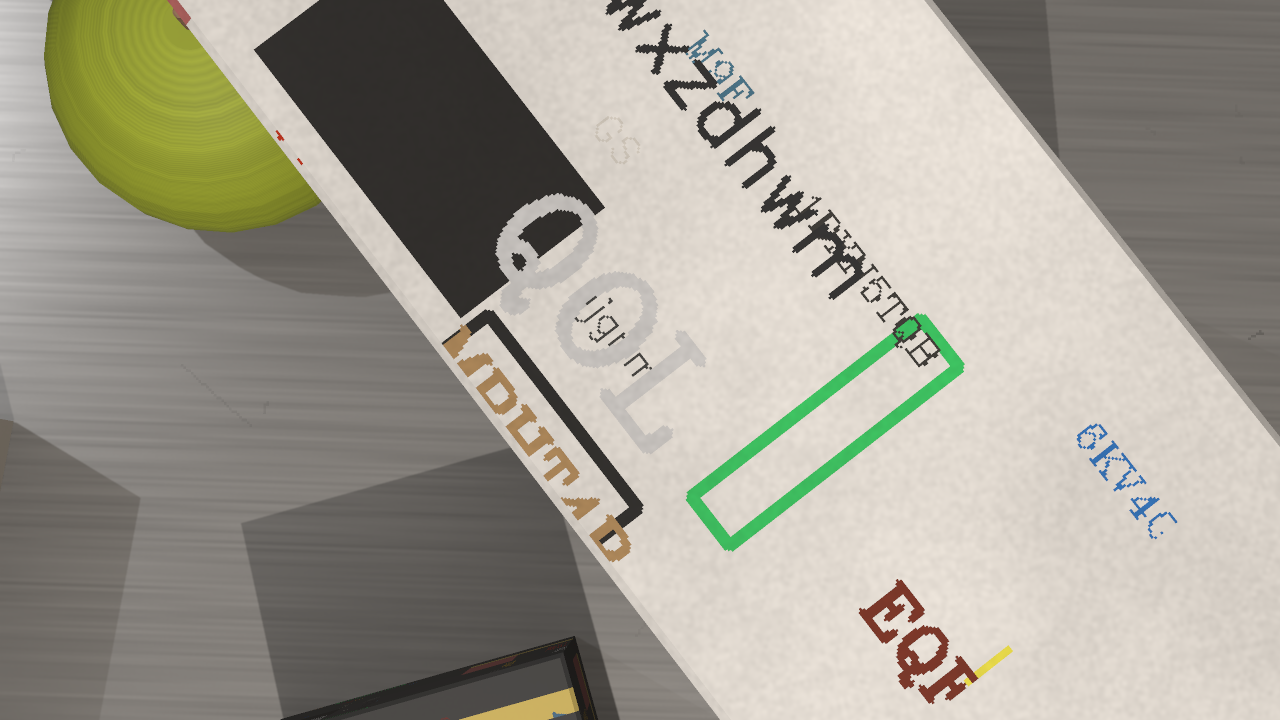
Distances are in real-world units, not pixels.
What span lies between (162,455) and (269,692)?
0.186ft

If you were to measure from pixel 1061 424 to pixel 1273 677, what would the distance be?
0.030m

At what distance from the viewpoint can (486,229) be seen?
21.0 centimetres

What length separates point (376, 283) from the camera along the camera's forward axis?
0.497 meters

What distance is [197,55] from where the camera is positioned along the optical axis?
1.427ft

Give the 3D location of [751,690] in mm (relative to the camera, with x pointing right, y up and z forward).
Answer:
(10, -30, 206)

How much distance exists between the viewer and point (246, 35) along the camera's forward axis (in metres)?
0.211

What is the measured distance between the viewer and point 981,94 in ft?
0.690

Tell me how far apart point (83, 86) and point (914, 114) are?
0.886 ft

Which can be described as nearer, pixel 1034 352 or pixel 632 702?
pixel 1034 352

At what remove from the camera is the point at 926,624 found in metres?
0.207

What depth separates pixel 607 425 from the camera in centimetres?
20.8

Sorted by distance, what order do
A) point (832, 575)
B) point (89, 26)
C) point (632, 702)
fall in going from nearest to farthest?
point (832, 575), point (89, 26), point (632, 702)

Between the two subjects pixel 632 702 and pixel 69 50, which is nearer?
pixel 69 50

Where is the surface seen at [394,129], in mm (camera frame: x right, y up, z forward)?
(-23, 21, 210)

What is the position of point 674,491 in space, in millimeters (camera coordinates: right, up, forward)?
(3, -12, 208)

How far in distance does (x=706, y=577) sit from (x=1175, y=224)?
315mm

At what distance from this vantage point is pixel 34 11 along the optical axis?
50.2 cm

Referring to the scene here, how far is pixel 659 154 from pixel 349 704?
0.273 metres

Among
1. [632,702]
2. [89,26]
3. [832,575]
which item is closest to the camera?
[832,575]

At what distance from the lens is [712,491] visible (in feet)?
0.681

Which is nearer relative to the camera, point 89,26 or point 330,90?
point 330,90

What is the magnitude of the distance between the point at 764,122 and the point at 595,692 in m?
0.296
